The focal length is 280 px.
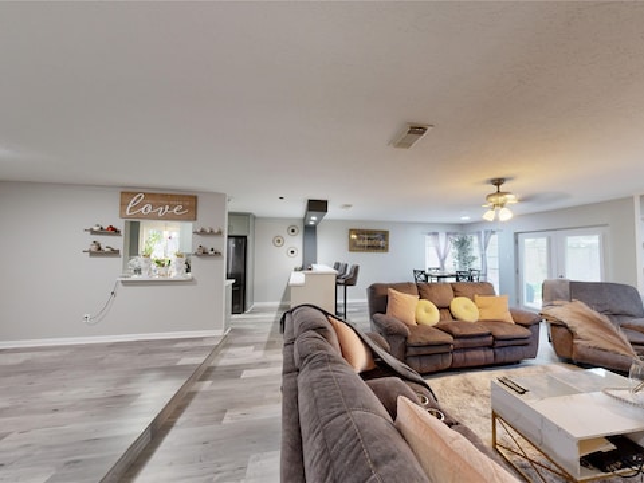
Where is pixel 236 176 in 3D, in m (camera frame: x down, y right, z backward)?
(-0.80, -1.02, -3.50)

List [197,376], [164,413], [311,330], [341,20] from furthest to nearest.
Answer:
[197,376]
[164,413]
[311,330]
[341,20]

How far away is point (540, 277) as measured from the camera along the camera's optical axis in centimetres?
561

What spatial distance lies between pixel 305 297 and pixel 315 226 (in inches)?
142

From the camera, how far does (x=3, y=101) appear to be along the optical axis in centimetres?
190

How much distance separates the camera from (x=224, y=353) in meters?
3.76

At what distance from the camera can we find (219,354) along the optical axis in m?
3.72

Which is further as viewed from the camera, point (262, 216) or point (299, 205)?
point (262, 216)

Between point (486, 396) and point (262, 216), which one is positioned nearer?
point (486, 396)

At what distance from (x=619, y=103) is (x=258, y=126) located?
235cm

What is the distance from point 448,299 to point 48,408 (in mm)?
4104

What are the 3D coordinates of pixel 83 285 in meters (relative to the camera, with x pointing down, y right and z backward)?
(0.62, -3.32, -4.19)

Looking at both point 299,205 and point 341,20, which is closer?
point 341,20

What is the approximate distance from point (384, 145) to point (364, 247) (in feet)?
17.6

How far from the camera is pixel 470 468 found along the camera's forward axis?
59 centimetres

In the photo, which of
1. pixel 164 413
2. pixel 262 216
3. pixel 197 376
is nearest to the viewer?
pixel 164 413

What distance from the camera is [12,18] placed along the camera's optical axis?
1221mm

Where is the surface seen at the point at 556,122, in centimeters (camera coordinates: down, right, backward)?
(-84, 166, -182)

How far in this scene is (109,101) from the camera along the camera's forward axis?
6.03ft

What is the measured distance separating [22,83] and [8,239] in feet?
11.7

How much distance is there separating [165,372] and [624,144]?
481cm

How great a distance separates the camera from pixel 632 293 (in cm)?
318

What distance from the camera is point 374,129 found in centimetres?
206
